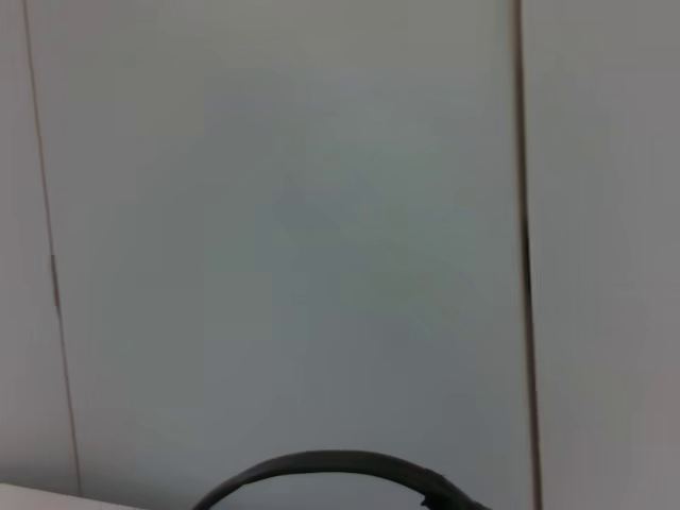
- Depth check: which is nearer the camera, the spot at pixel x=349, y=28 or the spot at pixel x=643, y=231?
- The spot at pixel x=643, y=231.
- the depth at the handle @ x=318, y=466? Roughly is fine.
- 463 mm.
- Is the spot at pixel x=377, y=453 more distant from the camera than 300 mm?
- Yes.
- Along the viewing direction, how far away is the wall @ x=276, y=213? Roughly is fine.
- 449 mm.
- Of the two, the spot at pixel x=196, y=431 and the spot at pixel x=375, y=406, which is closest to the camera?
- The spot at pixel x=375, y=406.
